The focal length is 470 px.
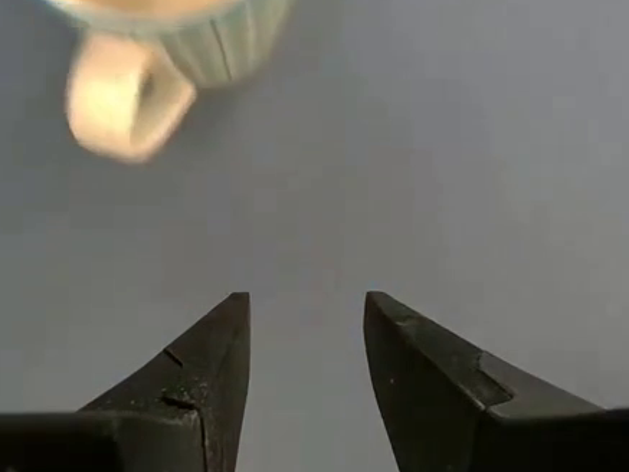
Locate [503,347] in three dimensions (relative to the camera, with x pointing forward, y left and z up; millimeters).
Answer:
(234, -91, -54)

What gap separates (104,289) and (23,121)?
0.087 meters

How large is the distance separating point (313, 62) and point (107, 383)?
0.181 m

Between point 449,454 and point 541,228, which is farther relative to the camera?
point 541,228

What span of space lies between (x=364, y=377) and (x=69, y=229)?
0.158 m

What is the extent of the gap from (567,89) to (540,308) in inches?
4.12

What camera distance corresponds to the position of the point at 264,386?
0.224 m

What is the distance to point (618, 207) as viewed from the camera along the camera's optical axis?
234mm

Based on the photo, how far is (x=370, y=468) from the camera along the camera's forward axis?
0.760 ft

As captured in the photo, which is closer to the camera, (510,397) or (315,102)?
(510,397)

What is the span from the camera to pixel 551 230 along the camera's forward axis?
23.2 centimetres

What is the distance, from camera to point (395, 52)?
0.221 meters

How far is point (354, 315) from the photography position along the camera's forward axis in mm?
226

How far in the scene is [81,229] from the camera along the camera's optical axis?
21.2cm

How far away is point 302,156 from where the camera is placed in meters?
0.220

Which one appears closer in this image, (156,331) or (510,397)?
(510,397)

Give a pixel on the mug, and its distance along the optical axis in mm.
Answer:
(161, 23), 113 mm

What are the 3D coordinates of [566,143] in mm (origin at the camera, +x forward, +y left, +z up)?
(230, -119, 44)
